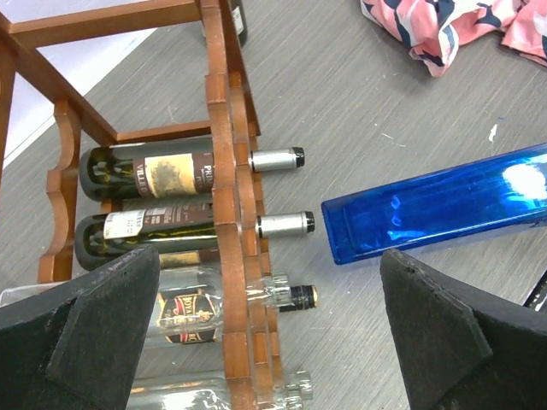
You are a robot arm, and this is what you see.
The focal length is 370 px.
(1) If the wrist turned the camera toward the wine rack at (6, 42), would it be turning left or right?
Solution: Left
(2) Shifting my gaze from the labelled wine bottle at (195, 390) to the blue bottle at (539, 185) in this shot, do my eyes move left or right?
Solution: Right
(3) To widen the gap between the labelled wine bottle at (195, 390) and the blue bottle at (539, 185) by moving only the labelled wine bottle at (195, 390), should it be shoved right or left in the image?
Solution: Left
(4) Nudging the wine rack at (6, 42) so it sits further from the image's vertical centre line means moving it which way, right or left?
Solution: Left
